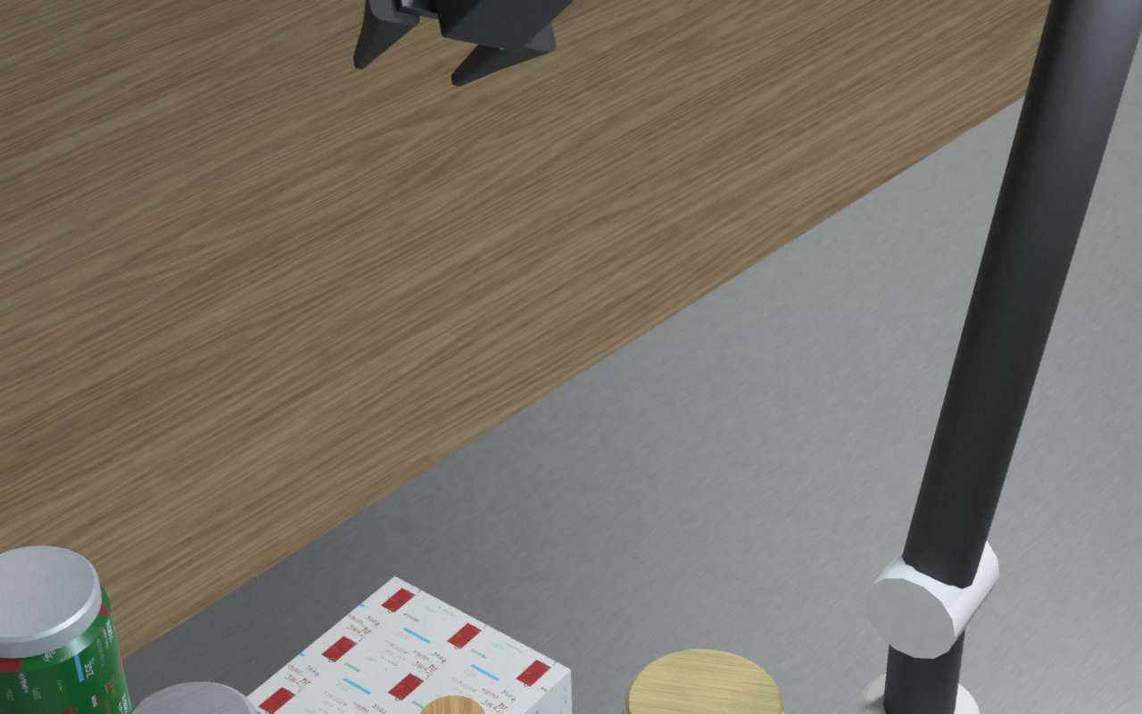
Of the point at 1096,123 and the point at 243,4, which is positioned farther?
the point at 243,4

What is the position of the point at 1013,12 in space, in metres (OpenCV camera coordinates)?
(0.845, -0.656, 3.843)

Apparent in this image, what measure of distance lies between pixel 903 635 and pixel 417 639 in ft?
0.95

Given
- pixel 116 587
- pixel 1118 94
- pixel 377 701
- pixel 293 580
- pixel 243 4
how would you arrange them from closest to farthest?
1. pixel 1118 94
2. pixel 377 701
3. pixel 293 580
4. pixel 116 587
5. pixel 243 4

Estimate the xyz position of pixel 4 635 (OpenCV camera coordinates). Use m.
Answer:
(-0.298, 0.146, 1.058)

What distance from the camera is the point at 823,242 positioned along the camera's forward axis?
162.8cm

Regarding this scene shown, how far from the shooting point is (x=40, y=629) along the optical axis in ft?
3.48

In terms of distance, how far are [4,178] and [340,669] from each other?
2.43 meters

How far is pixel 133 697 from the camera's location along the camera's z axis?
122.7 cm

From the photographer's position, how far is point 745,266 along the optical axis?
3147 millimetres

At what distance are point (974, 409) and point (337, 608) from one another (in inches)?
18.62

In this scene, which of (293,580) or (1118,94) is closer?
(1118,94)

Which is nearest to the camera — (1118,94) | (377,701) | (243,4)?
(1118,94)

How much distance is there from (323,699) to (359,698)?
0.02 meters

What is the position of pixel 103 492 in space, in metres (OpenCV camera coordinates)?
(-0.632, 0.183, 2.727)

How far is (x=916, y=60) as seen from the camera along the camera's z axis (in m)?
3.69

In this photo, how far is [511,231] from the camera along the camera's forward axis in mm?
3243

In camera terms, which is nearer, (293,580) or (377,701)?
(377,701)

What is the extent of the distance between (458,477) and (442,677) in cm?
24.7

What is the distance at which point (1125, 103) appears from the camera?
71.01 inches

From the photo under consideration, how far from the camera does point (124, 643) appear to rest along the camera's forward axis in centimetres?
248.6

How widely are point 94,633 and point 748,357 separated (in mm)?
589

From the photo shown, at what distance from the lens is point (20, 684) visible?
1069 millimetres
